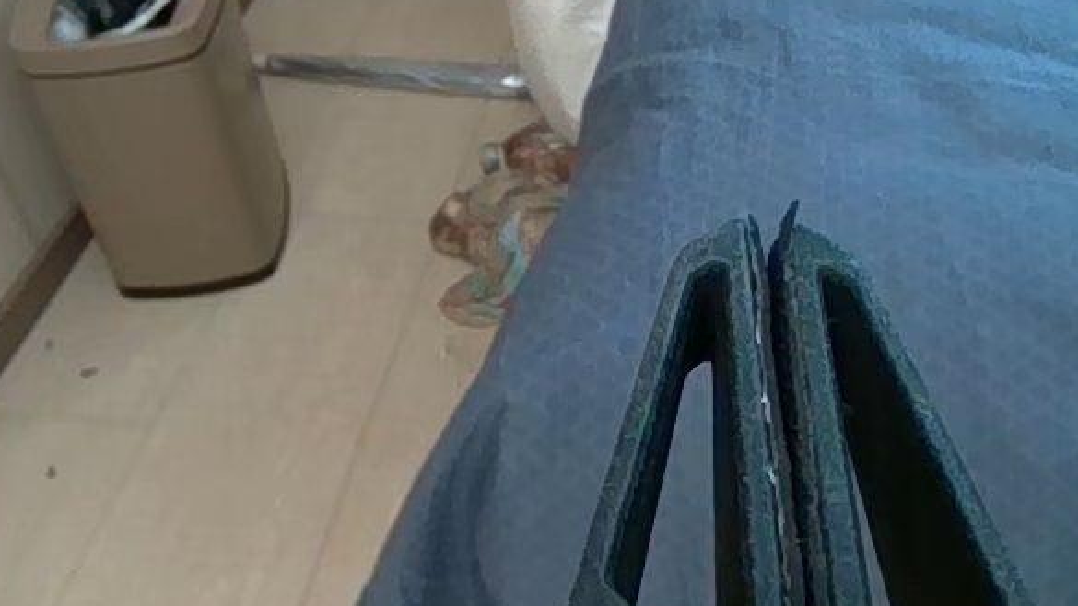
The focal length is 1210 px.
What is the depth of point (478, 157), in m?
1.26
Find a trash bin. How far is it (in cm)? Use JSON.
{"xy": [128, 41], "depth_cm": 96.6}
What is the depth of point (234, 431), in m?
1.02
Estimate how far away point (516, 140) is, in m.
1.24
